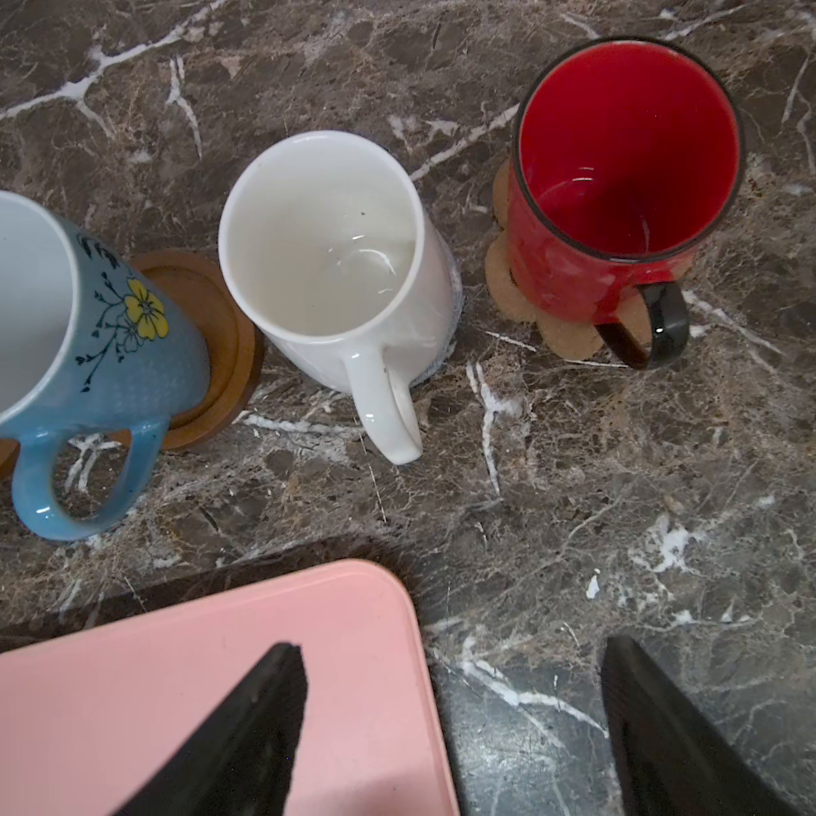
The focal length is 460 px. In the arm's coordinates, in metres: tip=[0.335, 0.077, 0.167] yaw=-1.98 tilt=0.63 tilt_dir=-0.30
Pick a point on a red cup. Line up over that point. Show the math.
Red cup: pixel (629, 148)
Where the gripper would land: (472, 550)
Gap right in the picture ≈ 0.079 m
Gap up in the picture ≈ 0.184 m
Picture right, in the arm's axes = (cos(yaw), sin(yaw)) = (cos(-1.98), sin(-1.98)) = (-0.398, -0.917)
Picture up, in the arm's axes = (-sin(yaw), cos(yaw)) = (0.917, -0.398)
Move = gap right * picture right + gap up * picture up = 0.079 * (-0.398, -0.917) + 0.184 * (0.917, -0.398) = (0.137, -0.146) m
New position = tip + move = (0.335, 0.077) + (0.137, -0.146) = (0.472, -0.069) m
Distance to move = sqrt(0.137^2 + (-0.146)^2) = 0.200 m
Lined up already (within 0.02 m)? 0.200 >= 0.02, so no
